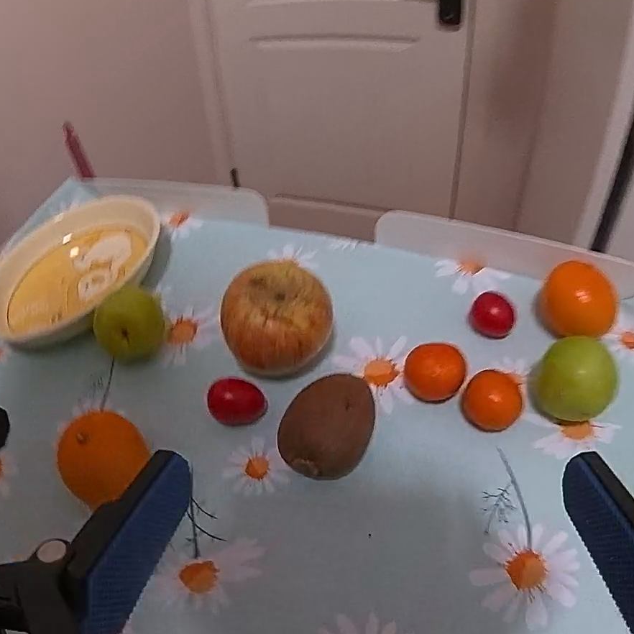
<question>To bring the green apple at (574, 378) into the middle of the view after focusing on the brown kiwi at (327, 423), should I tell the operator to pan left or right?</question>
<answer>right</answer>
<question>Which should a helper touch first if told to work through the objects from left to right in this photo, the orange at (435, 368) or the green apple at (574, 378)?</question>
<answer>the orange</answer>
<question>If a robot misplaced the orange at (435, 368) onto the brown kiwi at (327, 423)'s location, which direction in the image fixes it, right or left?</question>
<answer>right</answer>
